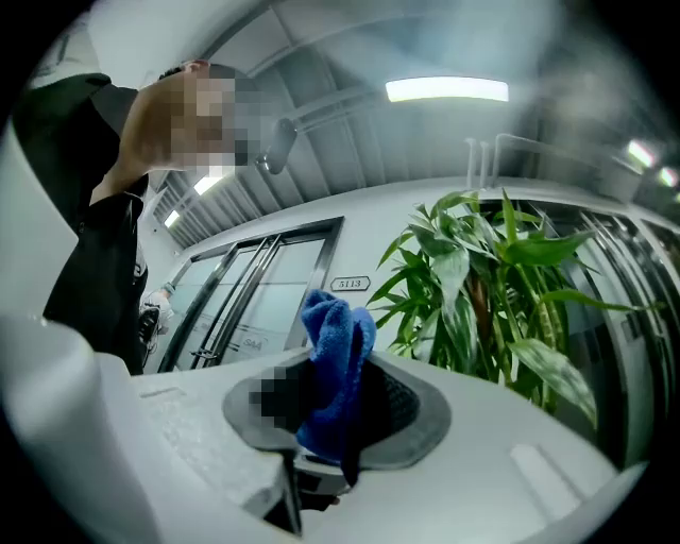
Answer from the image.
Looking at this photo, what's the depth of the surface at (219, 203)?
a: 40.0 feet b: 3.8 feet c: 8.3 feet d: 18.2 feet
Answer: c
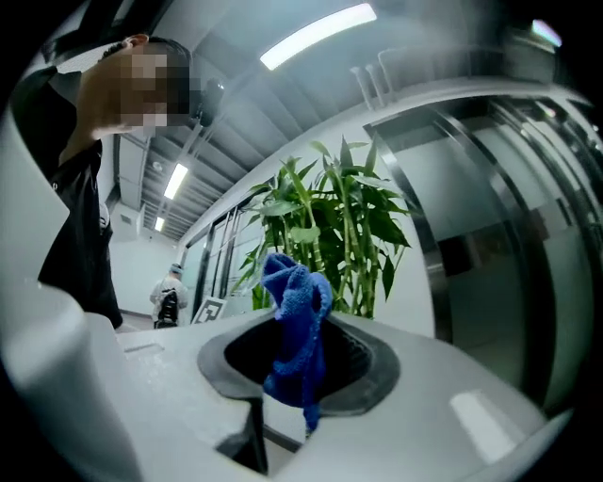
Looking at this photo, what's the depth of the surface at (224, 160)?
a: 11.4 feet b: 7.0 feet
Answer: b
